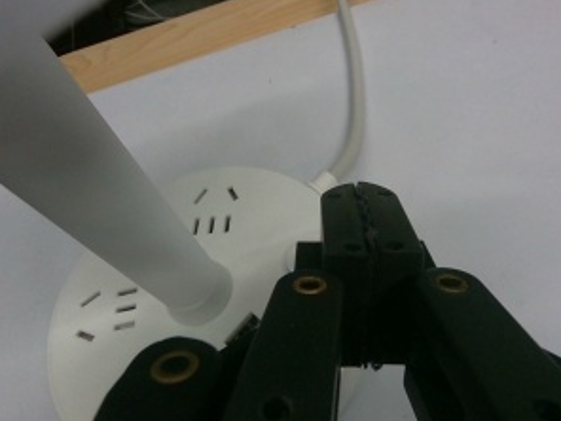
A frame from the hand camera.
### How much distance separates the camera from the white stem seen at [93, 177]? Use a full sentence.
Relative to the camera, the white stem seen at [93, 177] sits at a depth of 8.9 cm.

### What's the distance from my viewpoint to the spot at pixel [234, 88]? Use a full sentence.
In this image, the depth of the spot at pixel [234, 88] is roughly 25.3 cm.

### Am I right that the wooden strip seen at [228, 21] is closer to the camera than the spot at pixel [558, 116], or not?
No.

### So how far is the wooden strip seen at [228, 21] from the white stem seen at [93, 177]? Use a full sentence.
The 3D distance between the wooden strip seen at [228, 21] and the white stem seen at [93, 177] comes to 26.1 cm.

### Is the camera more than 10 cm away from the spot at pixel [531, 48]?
Yes.

